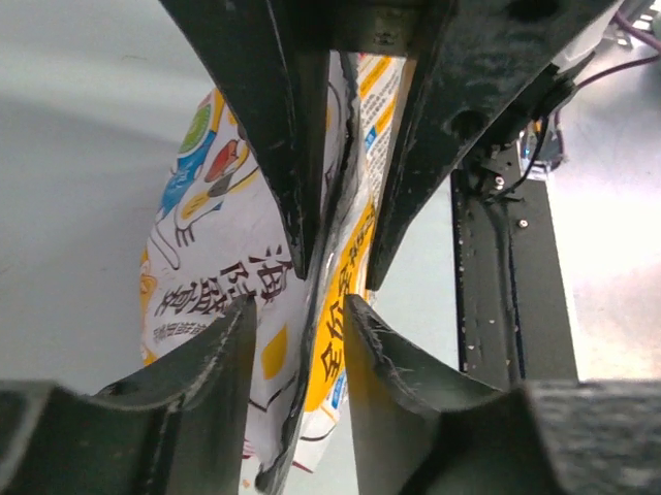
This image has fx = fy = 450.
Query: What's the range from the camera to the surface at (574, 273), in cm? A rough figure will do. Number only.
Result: 51
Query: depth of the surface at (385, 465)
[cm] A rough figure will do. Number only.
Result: 8
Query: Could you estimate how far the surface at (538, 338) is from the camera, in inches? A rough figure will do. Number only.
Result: 18
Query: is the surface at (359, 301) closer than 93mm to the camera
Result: No.
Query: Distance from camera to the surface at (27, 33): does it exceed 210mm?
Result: Yes.
